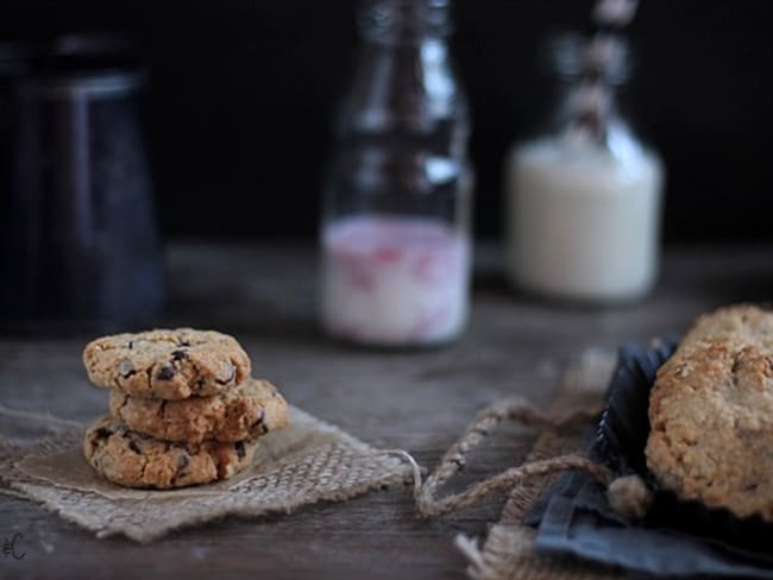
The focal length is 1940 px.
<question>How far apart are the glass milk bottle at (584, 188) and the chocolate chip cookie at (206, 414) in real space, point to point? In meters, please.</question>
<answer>Going straight from the glass milk bottle at (584, 188) to the chocolate chip cookie at (206, 414) covers 0.354 meters.</answer>
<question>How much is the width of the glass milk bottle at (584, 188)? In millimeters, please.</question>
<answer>To grasp the glass milk bottle at (584, 188), the gripper must open about 82 millimeters.</answer>
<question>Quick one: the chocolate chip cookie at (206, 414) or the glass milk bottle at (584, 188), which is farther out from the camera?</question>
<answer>Ranking the glass milk bottle at (584, 188) and the chocolate chip cookie at (206, 414) by depth, the farther comes out as the glass milk bottle.</answer>
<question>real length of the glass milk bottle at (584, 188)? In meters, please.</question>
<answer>The span of the glass milk bottle at (584, 188) along its longest direction is 0.136 meters.</answer>
